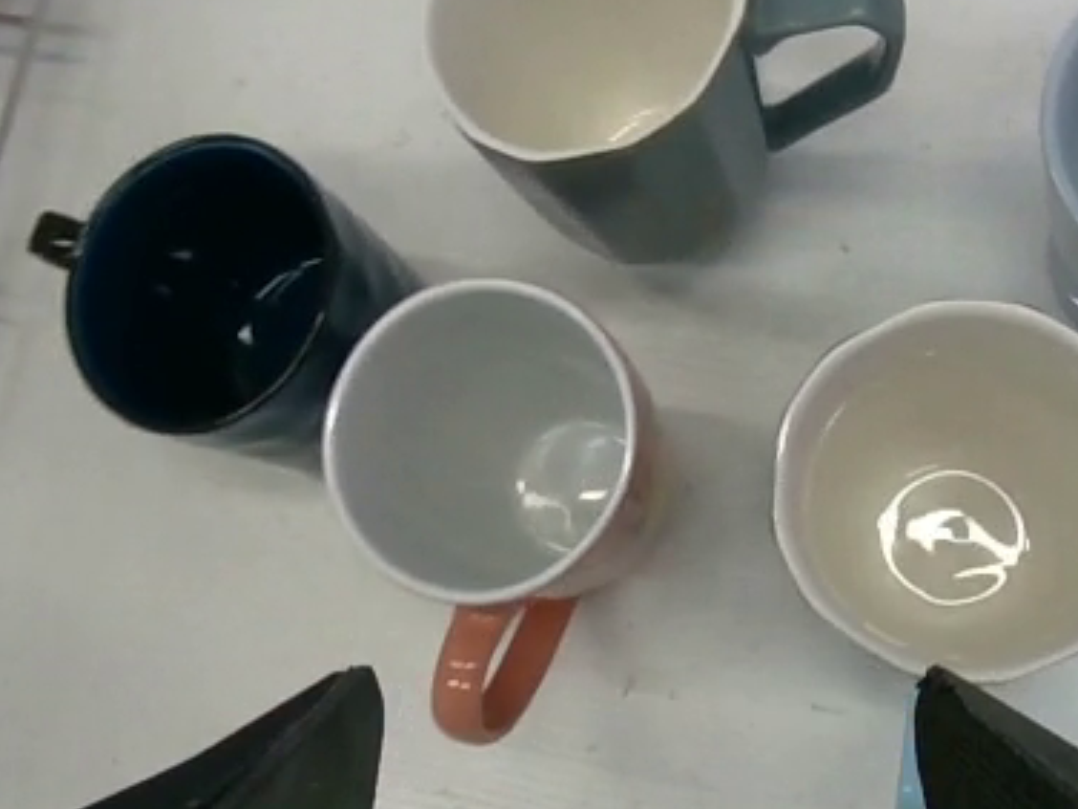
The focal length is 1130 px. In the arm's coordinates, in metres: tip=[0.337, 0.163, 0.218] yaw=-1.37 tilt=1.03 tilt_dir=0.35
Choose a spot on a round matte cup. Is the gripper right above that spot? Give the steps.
Round matte cup: pixel (976, 575)
Spot straight below the gripper: (807, 668)
Offset right in the picture ≈ 0.052 m
Offset up in the picture ≈ 0.028 m
Picture right, in the arm's axes = (cos(yaw), sin(yaw)) = (cos(-1.37), sin(-1.37)) = (0.199, -0.980)
Picture up, in the arm's axes = (-sin(yaw), cos(yaw)) = (0.980, 0.199)
Move = offset right × picture right + offset up × picture up = 0.052 × (0.199, -0.980) + 0.028 × (0.980, 0.199) = (0.038, -0.045) m
Target = tip + move = (0.337, 0.163) + (0.038, -0.045) = (0.375, 0.118) m
Distance to move = √(0.038² + (-0.045)²) = 0.059 m
Lined up (within 0.02 m)? 0.059 ≥ 0.02, so no
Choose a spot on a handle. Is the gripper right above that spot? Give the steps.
Handle: pixel (830, 1)
Spot straight below the gripper: (807, 668)
Offset right in the picture ≈ 0.019 m
Offset up in the picture ≈ 0.159 m
Picture right, in the arm's axes = (cos(yaw), sin(yaw)) = (cos(-1.37), sin(-1.37)) = (0.199, -0.980)
Picture up, in the arm's axes = (-sin(yaw), cos(yaw)) = (0.980, 0.199)
Move = offset right × picture right + offset up × picture up = 0.019 × (0.199, -0.980) + 0.159 × (0.980, 0.199) = (0.160, 0.013) m
Target = tip + move = (0.337, 0.163) + (0.160, 0.013) = (0.497, 0.176) m
Distance to move = √(0.160² + 0.013²) = 0.161 m
Lined up (within 0.02 m)? 0.161 ≥ 0.02, so no
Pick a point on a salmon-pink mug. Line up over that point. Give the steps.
Salmon-pink mug: pixel (491, 440)
Spot straight below the gripper: (807, 668)
Offset right in the picture ≈ -0.093 m
Offset up in the picture ≈ 0.070 m
Picture right, in the arm's axes = (cos(yaw), sin(yaw)) = (cos(-1.37), sin(-1.37)) = (0.199, -0.980)
Picture up, in the arm's axes = (-sin(yaw), cos(yaw)) = (0.980, 0.199)
Move = offset right × picture right + offset up × picture up = -0.093 × (0.199, -0.980) + 0.070 × (0.980, 0.199) = (0.050, 0.105) m
Target = tip + move = (0.337, 0.163) + (0.050, 0.105) = (0.387, 0.268) m
Distance to move = √(0.050² + 0.105²) = 0.116 m
Lined up to begin with (within 0.02 m)? 0.116 ≥ 0.02, so no
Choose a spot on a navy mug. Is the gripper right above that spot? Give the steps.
Navy mug: pixel (230, 282)
Spot straight below the gripper: (807, 668)
Offset right in the picture ≈ -0.190 m
Offset up in the picture ≈ 0.130 m
Picture right, in the arm's axes = (cos(yaw), sin(yaw)) = (cos(-1.37), sin(-1.37)) = (0.199, -0.980)
Picture up, in the arm's axes = (-sin(yaw), cos(yaw)) = (0.980, 0.199)
Move = offset right × picture right + offset up × picture up = -0.190 × (0.199, -0.980) + 0.130 × (0.980, 0.199) = (0.090, 0.212) m
Target = tip + move = (0.337, 0.163) + (0.090, 0.212) = (0.427, 0.375) m
Distance to move = √(0.090² + 0.212²) = 0.230 m
Lined up (within 0.02 m)? 0.230 ≥ 0.02, so no
